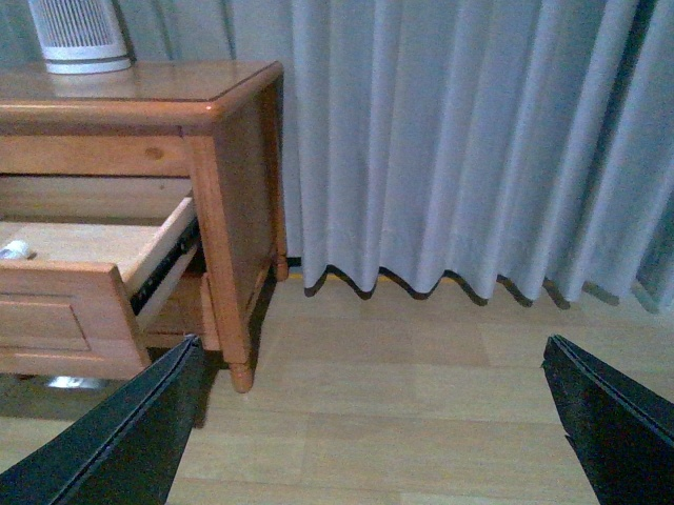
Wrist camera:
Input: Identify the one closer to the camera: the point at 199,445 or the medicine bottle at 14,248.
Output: the medicine bottle at 14,248
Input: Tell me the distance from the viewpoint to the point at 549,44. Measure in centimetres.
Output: 66.8 centimetres
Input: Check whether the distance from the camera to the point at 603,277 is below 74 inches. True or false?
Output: true
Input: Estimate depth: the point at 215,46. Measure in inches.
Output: 31.8 inches
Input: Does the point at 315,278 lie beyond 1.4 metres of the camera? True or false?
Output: false
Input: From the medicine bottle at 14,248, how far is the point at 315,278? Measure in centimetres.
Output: 61.0 centimetres
